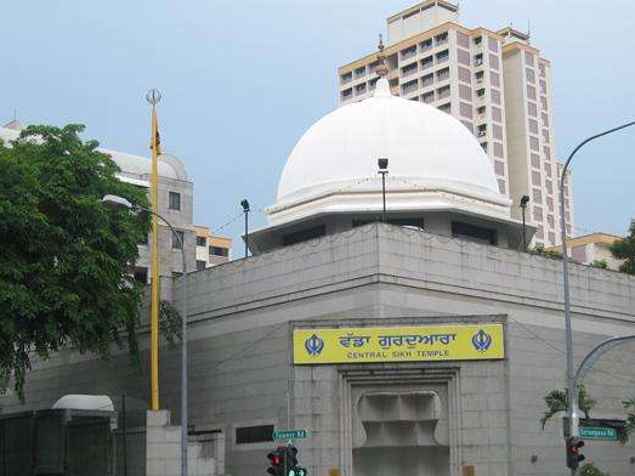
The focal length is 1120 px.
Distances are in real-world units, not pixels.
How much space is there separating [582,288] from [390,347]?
44.5 feet

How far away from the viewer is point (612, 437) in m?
29.6

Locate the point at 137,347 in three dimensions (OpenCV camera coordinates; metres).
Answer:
(-7.90, 4.83, 49.18)

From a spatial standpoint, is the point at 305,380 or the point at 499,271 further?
the point at 499,271

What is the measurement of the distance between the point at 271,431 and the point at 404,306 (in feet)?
23.1

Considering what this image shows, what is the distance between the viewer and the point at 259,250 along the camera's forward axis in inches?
2099

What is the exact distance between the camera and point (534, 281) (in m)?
46.3

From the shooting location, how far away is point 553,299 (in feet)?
153

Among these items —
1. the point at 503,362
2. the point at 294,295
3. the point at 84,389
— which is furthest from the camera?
the point at 84,389

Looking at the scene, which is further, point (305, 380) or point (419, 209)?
point (419, 209)

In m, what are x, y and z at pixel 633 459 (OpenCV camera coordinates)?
(13.47, 9.45, 47.73)

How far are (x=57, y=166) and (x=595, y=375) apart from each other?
23688 mm

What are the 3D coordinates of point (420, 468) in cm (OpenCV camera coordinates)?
(352, 786, 3819)

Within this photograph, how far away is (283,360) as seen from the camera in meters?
43.0

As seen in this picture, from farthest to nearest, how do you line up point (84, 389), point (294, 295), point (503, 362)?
1. point (84, 389)
2. point (294, 295)
3. point (503, 362)

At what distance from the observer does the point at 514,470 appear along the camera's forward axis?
3885cm

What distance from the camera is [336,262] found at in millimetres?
43000

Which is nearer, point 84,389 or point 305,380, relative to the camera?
point 305,380

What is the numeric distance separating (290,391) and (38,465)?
14.8 metres

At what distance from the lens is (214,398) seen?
4650 cm

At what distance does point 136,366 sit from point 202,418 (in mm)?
3553

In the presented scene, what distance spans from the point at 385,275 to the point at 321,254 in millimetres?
3453

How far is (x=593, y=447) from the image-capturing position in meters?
45.5
